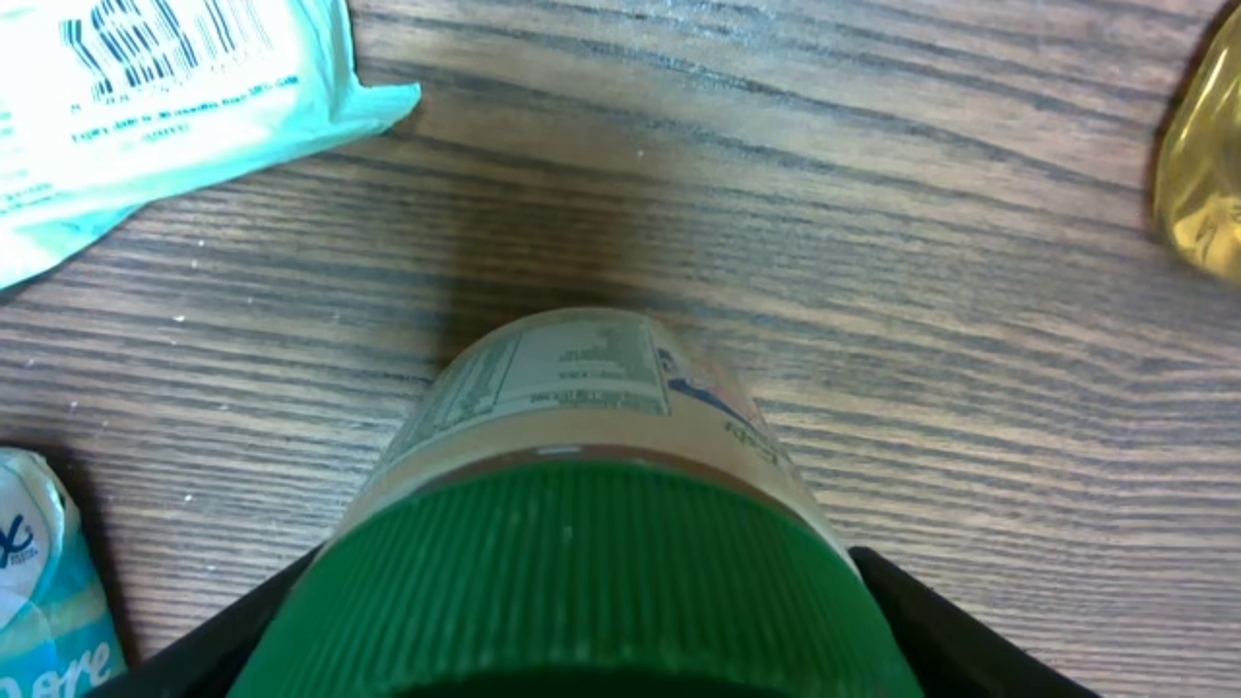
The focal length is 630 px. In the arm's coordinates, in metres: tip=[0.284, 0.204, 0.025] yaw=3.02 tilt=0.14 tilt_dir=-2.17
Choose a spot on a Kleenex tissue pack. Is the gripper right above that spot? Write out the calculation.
Kleenex tissue pack: pixel (169, 94)
Going straight down, the gripper lands at: (604, 472)
Error right in the image ~ -0.059 m
Error up in the image ~ 0.069 m
Image right, in the arm's axes = (cos(yaw), sin(yaw)) = (cos(3.02), sin(3.02)) = (-0.993, 0.121)
Image up, in the arm's axes = (-sin(yaw), cos(yaw)) = (-0.121, -0.993)
Move = error right * image right + error up * image up = -0.059 * (-0.993, 0.121) + 0.069 * (-0.121, -0.993) = (0.050, -0.076) m
Target = tip + move = (0.284, 0.204) + (0.050, -0.076) = (0.334, 0.128) m
Length of the move = sqrt(0.050**2 + (-0.076)**2) = 0.091 m
Lined up (within 0.02 m)? 0.091 >= 0.02, so no
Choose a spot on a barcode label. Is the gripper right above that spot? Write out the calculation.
Barcode label: pixel (144, 41)
Going straight down, the gripper lands at: (604, 472)
Error right in the image ~ -0.062 m
Error up in the image ~ 0.075 m
Image right, in the arm's axes = (cos(yaw), sin(yaw)) = (cos(3.02), sin(3.02)) = (-0.993, 0.121)
Image up, in the arm's axes = (-sin(yaw), cos(yaw)) = (-0.121, -0.993)
Move = error right * image right + error up * image up = -0.062 * (-0.993, 0.121) + 0.075 * (-0.121, -0.993) = (0.052, -0.082) m
Target = tip + move = (0.284, 0.204) + (0.052, -0.082) = (0.336, 0.122) m
Length of the move = sqrt(0.052**2 + (-0.082)**2) = 0.097 m
Lined up (within 0.02 m)? 0.097 >= 0.02, so no
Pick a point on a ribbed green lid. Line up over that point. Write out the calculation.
Ribbed green lid: pixel (557, 578)
Going straight down, the gripper lands at: (604, 472)
Error right in the image ~ -0.007 m
Error up in the image ~ 0.027 m (measured parallel to the ground, though from here the point appears below the landing spot)
Image right, in the arm's axes = (cos(yaw), sin(yaw)) = (cos(3.02), sin(3.02)) = (-0.993, 0.121)
Image up, in the arm's axes = (-sin(yaw), cos(yaw)) = (-0.121, -0.993)
Move = error right * image right + error up * image up = -0.007 * (-0.993, 0.121) + 0.027 * (-0.121, -0.993) = (0.004, -0.028) m
Target = tip + move = (0.284, 0.204) + (0.004, -0.028) = (0.288, 0.176) m
Length of the move = sqrt(0.004**2 + (-0.028)**2) = 0.028 m
Lined up before the move (within 0.02 m)? 0.028 >= 0.02, so no
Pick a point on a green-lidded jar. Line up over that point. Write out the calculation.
Green-lidded jar: pixel (584, 551)
Going straight down, the gripper lands at: (604, 472)
Error right in the image ~ -0.005 m
Error up in the image ~ 0.028 m (measured parallel to the ground, though from here the point appears below the landing spot)
Image right, in the arm's axes = (cos(yaw), sin(yaw)) = (cos(3.02), sin(3.02)) = (-0.993, 0.121)
Image up, in the arm's axes = (-sin(yaw), cos(yaw)) = (-0.121, -0.993)
Move = error right * image right + error up * image up = -0.005 * (-0.993, 0.121) + 0.028 * (-0.121, -0.993) = (0.002, -0.028) m
Target = tip + move = (0.284, 0.204) + (0.002, -0.028) = (0.286, 0.176) m
Length of the move = sqrt(0.002**2 + (-0.028)**2) = 0.028 m
Lined up before the move (within 0.02 m)? 0.028 >= 0.02, so no
